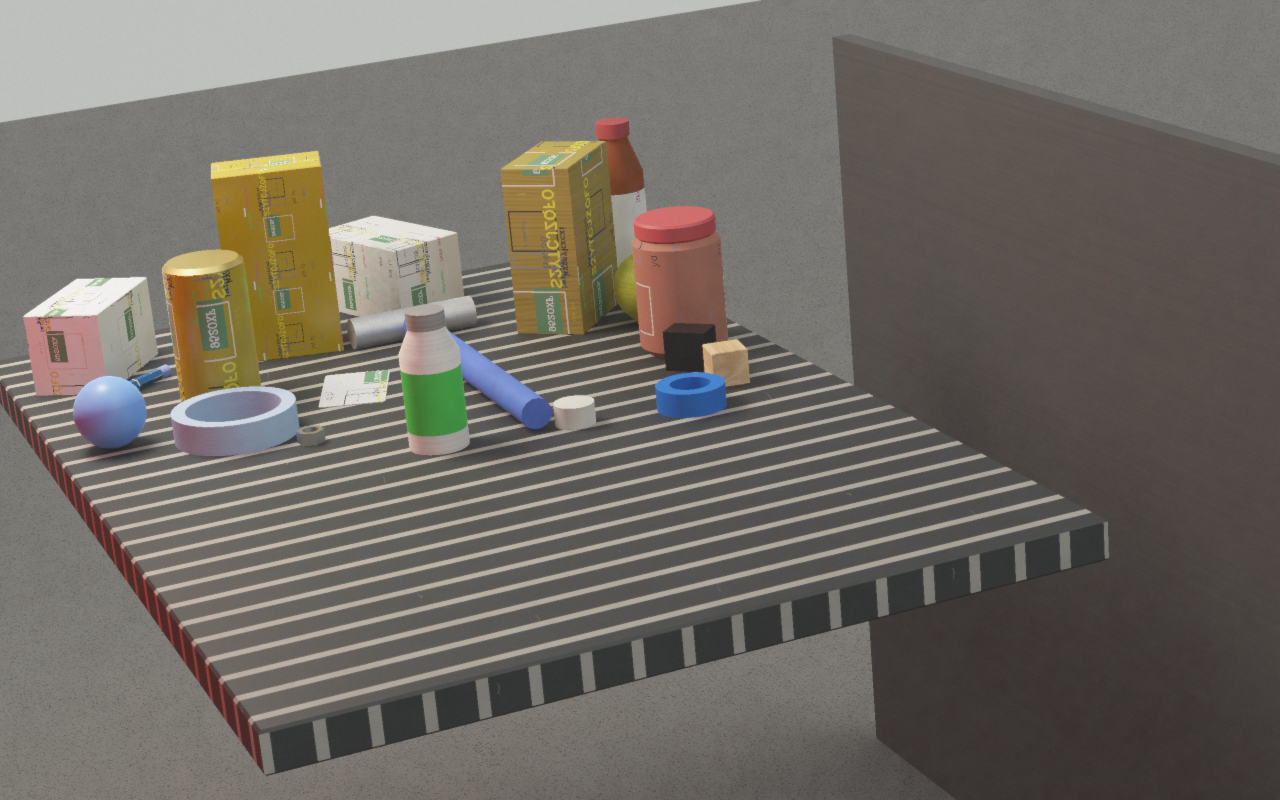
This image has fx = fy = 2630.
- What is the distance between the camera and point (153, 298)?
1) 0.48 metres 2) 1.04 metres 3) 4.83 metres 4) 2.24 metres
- 3) 4.83 metres
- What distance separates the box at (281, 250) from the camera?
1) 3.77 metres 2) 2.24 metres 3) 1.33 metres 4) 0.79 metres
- 2) 2.24 metres
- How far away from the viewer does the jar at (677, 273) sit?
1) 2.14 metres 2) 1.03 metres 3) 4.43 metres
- 1) 2.14 metres
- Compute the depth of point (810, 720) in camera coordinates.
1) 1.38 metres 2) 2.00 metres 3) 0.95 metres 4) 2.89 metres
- 4) 2.89 metres
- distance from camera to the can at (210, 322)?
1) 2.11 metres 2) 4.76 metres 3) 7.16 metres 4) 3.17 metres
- 1) 2.11 metres
